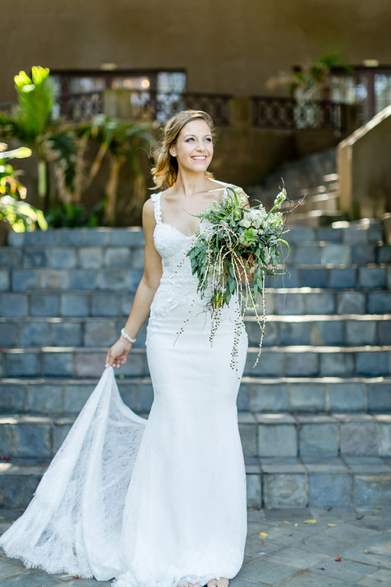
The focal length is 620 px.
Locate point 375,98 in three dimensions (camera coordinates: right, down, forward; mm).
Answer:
(3986, -4304, 13681)

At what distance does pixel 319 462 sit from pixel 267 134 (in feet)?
32.6

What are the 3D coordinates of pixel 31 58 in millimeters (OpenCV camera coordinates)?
(-3707, -5310, 13948)

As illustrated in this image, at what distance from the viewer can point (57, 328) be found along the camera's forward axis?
4.77 meters

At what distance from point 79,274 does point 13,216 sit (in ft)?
3.06

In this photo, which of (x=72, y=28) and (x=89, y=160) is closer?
(x=89, y=160)

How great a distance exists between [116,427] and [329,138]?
1031cm

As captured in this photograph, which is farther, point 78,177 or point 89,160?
point 89,160

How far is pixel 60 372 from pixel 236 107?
367 inches

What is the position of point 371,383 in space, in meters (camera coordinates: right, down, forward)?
(1.18, 0.61, 4.16)

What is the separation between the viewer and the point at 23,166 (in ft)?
25.7

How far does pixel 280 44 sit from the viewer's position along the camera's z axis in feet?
47.4

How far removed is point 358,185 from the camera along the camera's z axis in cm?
699

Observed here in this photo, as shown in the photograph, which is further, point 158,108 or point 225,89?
point 225,89

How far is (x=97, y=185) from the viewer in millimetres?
11555

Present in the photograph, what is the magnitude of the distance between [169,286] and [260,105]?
430 inches

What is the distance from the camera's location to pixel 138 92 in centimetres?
1192

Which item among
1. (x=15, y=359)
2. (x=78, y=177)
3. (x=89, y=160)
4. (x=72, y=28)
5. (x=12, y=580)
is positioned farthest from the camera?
(x=72, y=28)

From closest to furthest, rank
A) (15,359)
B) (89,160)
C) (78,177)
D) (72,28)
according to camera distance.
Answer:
(15,359), (78,177), (89,160), (72,28)

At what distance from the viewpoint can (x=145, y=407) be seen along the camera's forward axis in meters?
4.15

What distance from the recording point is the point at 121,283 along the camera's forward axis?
5.30m

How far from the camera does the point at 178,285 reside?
284 centimetres

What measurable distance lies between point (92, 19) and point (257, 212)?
13290mm
